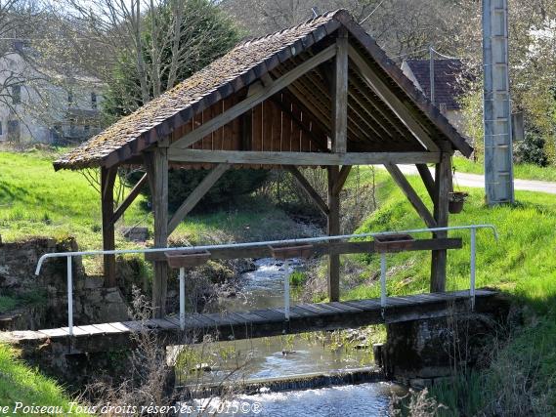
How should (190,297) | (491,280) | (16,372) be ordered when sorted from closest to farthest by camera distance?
1. (16,372)
2. (491,280)
3. (190,297)

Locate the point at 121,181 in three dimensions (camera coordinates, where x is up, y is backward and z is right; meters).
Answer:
(0.75, -20.81, -4.28)

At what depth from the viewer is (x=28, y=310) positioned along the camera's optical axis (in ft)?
33.1

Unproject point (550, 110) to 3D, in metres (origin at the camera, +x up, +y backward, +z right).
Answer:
(2.90, -22.73, 8.08)

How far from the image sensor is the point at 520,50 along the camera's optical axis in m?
24.8

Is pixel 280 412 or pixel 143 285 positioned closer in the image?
pixel 280 412

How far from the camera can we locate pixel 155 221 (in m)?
9.11

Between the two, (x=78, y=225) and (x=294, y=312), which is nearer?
(x=294, y=312)

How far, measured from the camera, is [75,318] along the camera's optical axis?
11530 millimetres

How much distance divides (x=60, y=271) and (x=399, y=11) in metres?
31.3

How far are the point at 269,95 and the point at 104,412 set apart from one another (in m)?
4.52

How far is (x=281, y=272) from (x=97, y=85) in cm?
1046

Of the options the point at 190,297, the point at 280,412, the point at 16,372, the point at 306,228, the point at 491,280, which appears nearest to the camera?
the point at 16,372

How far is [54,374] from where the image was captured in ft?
26.8

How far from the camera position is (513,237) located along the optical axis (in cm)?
1293

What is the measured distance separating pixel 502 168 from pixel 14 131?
29.5m

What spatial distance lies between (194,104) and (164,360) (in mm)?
2975

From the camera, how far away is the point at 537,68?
78.3 ft

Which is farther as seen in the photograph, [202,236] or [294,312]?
[202,236]

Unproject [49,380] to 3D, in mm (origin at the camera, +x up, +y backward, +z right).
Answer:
(-1746, -7698, -2321)

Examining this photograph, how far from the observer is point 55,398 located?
6.80 meters

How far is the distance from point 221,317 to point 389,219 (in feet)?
30.2

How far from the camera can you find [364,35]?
9.82 m
